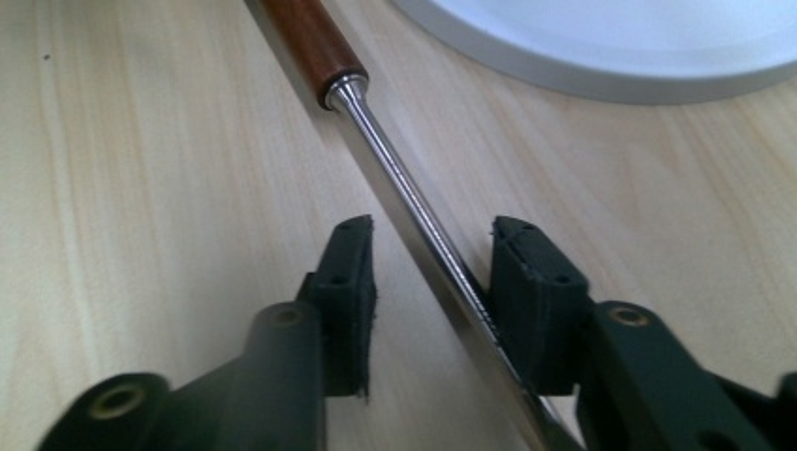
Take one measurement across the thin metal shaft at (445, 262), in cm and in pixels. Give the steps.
Real span ≈ 1.1 cm
Edges: (423, 275), (458, 255)
Span in pixels = sqrt((458 - 423)^2 + (275 - 255)^2) = 40 px
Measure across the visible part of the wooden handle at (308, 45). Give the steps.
Real span ≈ 1.6 cm
Edges: (291, 56), (336, 29)
Span in pixels = sqrt((336 - 291)^2 + (56 - 29)^2) = 52 px
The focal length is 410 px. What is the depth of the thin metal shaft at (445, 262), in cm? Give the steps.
Distance from the camera = focal length * real span / span in pixels = 410 * 1.1 / 40 = 11.3 cm
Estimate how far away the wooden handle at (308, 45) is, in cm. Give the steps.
Distance from the camera = focal length * real span / span in pixels = 410 * 1.6 / 52 = 12.6 cm
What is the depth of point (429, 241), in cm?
11.0
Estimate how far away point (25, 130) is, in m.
0.126
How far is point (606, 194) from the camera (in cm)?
11.7
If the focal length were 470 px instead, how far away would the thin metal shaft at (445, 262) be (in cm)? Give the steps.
Distance from the camera = focal length * real span / span in pixels = 470 * 1.1 / 40 = 12.9 cm
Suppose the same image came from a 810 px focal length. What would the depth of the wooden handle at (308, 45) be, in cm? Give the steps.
Distance from the camera = focal length * real span / span in pixels = 810 * 1.6 / 52 = 24.9 cm
